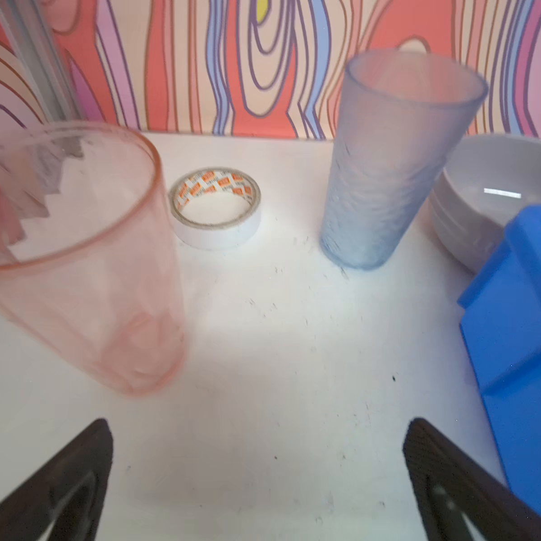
As seen by the hand camera, should the hand move up or down to line up on the bluish tumbler located at (391, 163)? -> Up.
how far ahead of the gripper tips is the bluish tumbler located at (391, 163) along its axis
Give it in mm. -> 131 millimeters.
Compute the lateral displacement of the bluish tumbler located at (391, 163) from the center of the fingertips. Give it in mm. -> Right 84 millimeters.
